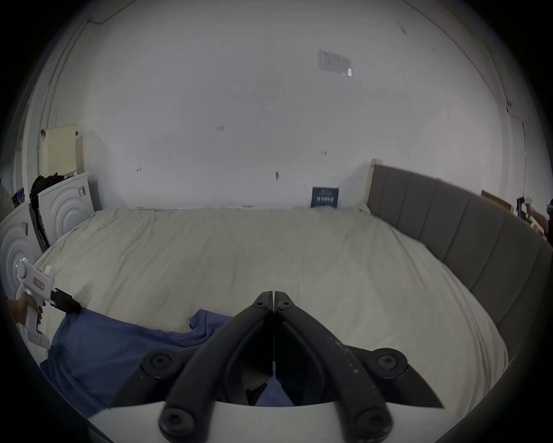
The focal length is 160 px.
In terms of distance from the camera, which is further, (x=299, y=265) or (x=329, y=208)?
(x=329, y=208)

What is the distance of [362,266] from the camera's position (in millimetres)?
435

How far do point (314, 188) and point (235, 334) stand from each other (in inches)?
38.90

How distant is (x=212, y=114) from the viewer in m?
0.767

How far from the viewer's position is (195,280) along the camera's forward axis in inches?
14.64

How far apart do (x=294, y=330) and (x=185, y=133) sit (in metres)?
1.086

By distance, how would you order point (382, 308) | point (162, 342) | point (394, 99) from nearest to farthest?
1. point (162, 342)
2. point (382, 308)
3. point (394, 99)

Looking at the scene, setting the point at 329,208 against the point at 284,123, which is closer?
the point at 284,123

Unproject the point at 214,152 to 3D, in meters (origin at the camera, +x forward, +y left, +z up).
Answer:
(0.861, 0.364, 0.408)

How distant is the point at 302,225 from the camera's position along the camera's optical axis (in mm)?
708

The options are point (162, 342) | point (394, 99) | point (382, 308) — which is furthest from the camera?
point (394, 99)

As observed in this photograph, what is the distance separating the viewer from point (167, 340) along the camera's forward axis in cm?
20.8

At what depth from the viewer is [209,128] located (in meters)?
0.800

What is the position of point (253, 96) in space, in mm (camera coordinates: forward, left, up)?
(742, 128, 706)

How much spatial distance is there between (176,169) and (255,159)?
0.512m

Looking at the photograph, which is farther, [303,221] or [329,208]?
[329,208]

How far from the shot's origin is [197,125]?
784 millimetres

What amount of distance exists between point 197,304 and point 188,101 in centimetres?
104.9

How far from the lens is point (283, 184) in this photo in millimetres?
963

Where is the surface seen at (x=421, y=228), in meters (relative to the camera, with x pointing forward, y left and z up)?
(0.484, -0.576, -0.028)

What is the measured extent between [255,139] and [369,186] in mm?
749

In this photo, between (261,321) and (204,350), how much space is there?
3.4 centimetres

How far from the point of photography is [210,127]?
2.621 feet
